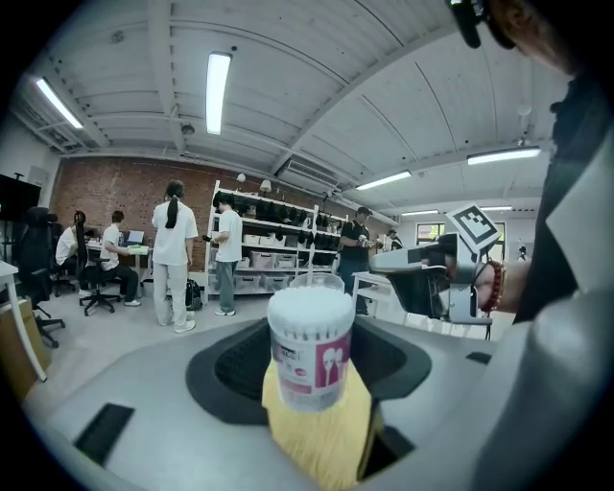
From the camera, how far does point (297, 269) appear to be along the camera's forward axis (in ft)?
9.366

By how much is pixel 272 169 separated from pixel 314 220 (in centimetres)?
150.4

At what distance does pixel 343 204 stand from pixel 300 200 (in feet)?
4.617

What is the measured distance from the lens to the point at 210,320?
153.8cm

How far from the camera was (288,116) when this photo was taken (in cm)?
167.2

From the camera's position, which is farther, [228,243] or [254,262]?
[254,262]

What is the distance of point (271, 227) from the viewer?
280.8 centimetres

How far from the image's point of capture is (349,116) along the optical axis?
1.563 metres

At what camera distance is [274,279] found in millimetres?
2579

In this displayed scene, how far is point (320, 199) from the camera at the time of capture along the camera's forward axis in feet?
12.830

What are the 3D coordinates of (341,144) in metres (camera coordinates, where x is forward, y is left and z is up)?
(2.185, -0.593, 1.805)

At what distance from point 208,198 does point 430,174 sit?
4658mm

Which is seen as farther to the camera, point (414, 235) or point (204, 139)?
point (414, 235)

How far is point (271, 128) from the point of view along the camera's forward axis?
1937 mm

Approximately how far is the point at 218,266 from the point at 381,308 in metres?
2.550

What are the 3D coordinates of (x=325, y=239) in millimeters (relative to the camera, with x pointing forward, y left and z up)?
(3284, -426, 188)

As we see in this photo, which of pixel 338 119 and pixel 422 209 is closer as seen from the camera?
pixel 338 119
